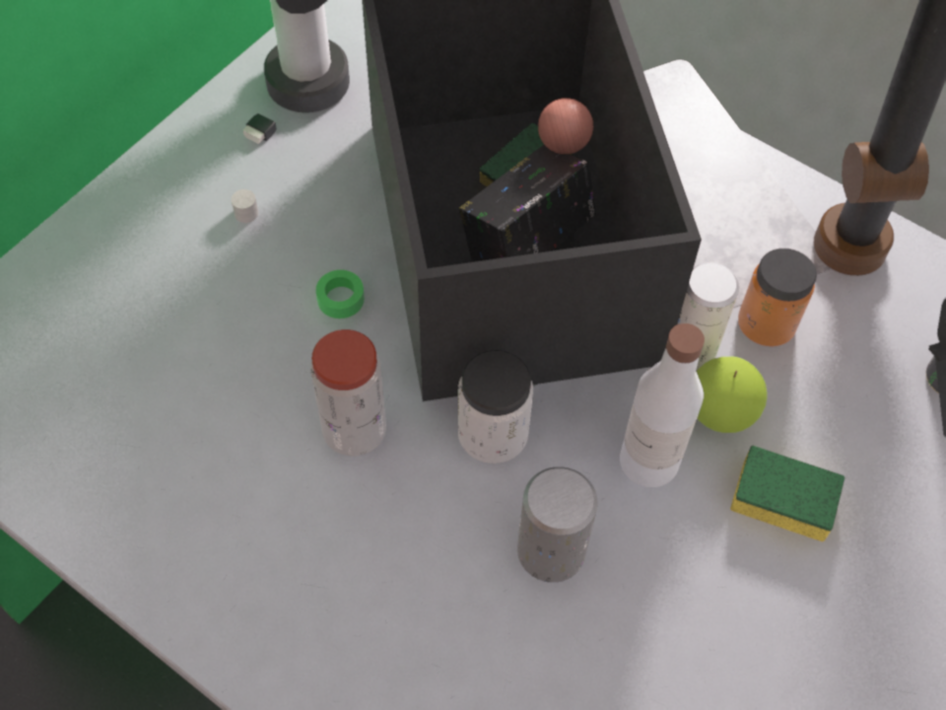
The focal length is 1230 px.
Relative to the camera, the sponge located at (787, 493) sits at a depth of one hundred nineteen centimetres.
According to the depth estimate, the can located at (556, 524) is one hundred seven centimetres from the camera.
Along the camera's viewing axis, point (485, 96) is one hundred forty-four centimetres out.
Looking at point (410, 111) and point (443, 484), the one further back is point (410, 111).
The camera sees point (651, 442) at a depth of one hundred fifteen centimetres.
